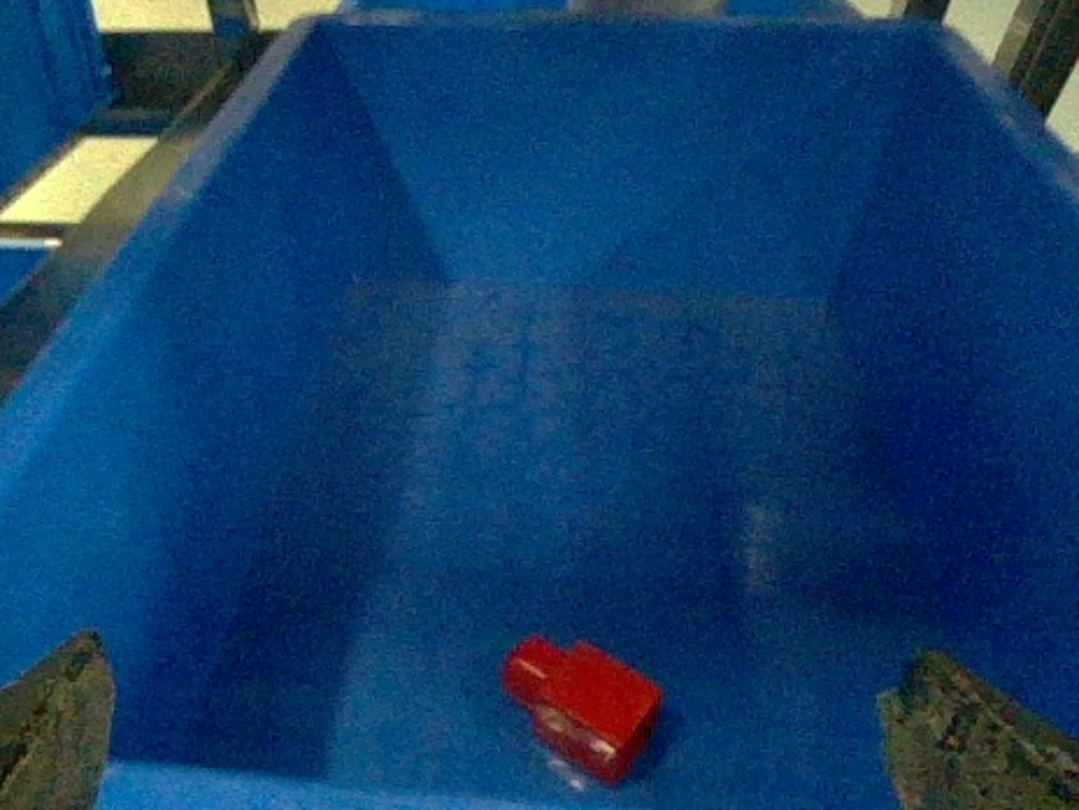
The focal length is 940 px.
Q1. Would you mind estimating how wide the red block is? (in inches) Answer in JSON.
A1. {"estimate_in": 2.4}

